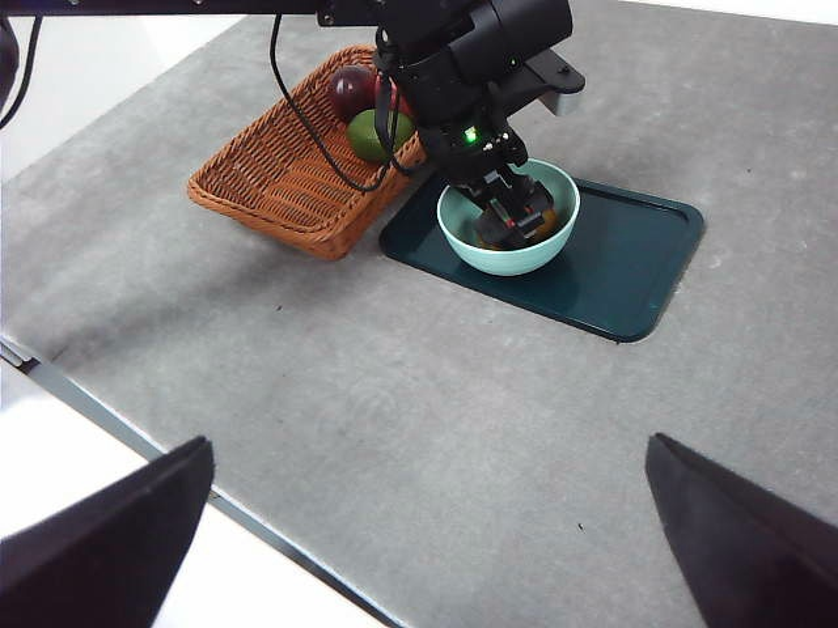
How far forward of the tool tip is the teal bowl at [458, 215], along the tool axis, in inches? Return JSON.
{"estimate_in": 16.2}
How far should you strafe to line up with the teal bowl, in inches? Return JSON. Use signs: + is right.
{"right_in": 1.0}
